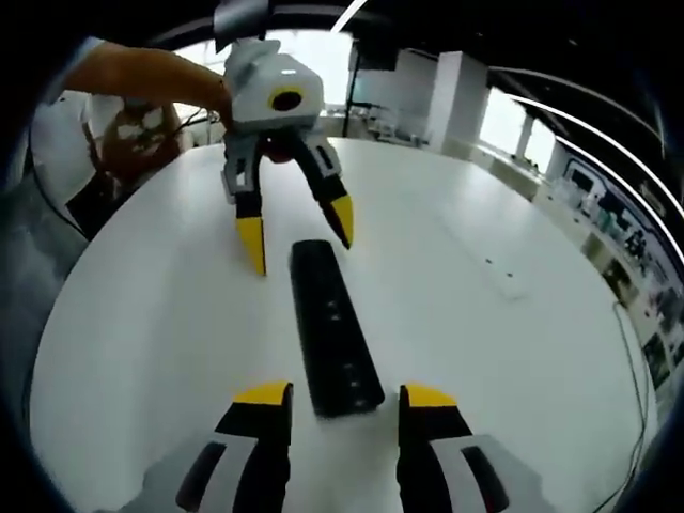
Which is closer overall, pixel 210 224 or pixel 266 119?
pixel 266 119

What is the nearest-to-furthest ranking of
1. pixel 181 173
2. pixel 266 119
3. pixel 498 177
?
1. pixel 266 119
2. pixel 181 173
3. pixel 498 177

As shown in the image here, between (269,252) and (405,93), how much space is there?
4.01 metres

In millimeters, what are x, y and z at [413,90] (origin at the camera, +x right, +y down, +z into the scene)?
(1132, -3028, 2663)

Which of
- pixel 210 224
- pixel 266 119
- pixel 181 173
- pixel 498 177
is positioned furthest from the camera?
pixel 498 177

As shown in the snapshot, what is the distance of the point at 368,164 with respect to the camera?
1.532 feet

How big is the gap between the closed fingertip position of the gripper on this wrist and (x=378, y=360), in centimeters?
1.9

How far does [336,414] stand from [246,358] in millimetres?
68

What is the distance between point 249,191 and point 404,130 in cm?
324.6

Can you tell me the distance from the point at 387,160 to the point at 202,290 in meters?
0.52

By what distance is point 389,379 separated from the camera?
0.13 meters

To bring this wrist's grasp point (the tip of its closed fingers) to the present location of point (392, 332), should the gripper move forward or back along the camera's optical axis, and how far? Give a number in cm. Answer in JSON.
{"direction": "forward", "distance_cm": 3.2}

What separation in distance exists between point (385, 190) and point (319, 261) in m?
0.23

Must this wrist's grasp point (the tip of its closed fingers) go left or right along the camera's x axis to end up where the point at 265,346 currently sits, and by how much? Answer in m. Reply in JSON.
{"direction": "left", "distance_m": 0.064}

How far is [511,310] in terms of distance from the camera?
0.19 meters

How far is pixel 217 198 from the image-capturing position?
0.28 m

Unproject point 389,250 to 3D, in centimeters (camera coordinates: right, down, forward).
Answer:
(4.8, -2.5, 23.4)

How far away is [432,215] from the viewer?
314 millimetres

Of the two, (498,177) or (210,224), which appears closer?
(210,224)

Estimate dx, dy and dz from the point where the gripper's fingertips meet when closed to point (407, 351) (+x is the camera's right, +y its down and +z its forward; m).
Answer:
(0.034, -0.001, 0.022)

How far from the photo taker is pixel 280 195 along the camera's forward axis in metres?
0.30

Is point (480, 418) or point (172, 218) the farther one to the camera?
point (172, 218)

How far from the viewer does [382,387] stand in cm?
12.4

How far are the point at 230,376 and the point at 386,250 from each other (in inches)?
7.29

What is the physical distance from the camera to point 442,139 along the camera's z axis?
2.81 meters

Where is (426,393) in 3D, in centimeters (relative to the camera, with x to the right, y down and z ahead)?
(3.8, 5.5, 9.0)

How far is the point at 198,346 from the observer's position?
0.425 ft
